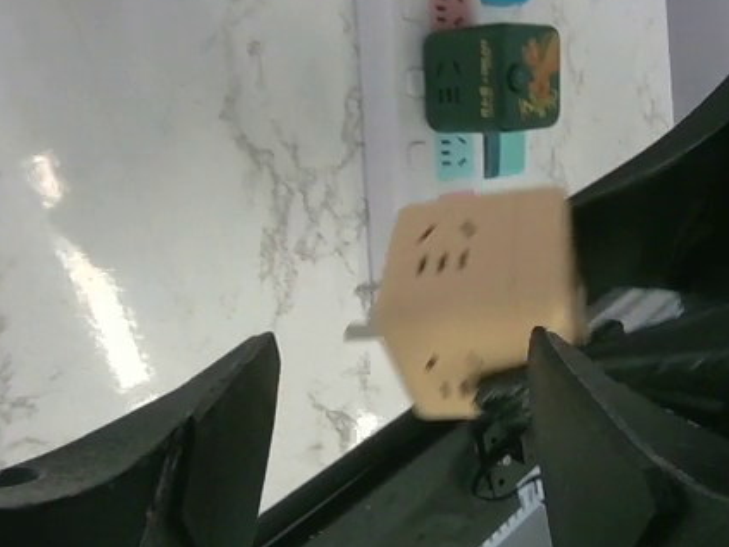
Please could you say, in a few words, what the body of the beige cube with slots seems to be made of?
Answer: Plastic
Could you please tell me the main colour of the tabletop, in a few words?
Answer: White with grey veining
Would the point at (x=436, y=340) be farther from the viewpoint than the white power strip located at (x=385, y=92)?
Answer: no
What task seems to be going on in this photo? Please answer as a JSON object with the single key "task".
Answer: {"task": "handling a cube-shaped plug adapter near a power strip, possibly to plug it in or unplug it"}
